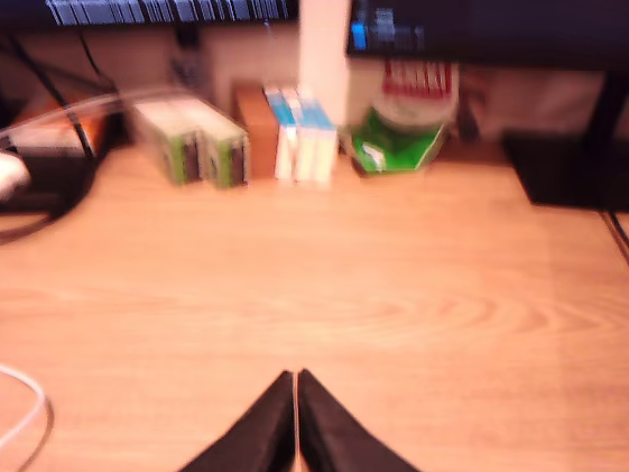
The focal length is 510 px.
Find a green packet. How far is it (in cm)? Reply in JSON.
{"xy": [380, 149], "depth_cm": 53.6}
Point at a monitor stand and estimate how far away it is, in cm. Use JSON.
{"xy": [565, 172], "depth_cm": 51.0}
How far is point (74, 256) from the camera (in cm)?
38.0
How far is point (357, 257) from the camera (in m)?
0.390
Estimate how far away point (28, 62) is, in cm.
49.3
